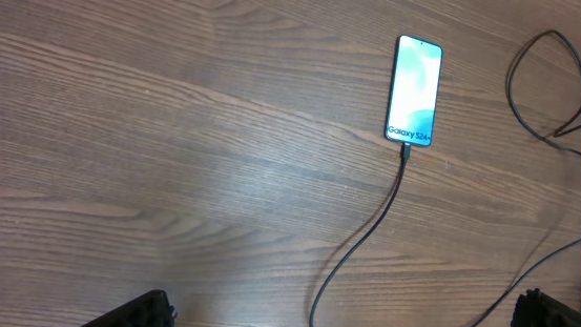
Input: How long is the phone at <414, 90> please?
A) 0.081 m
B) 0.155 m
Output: B
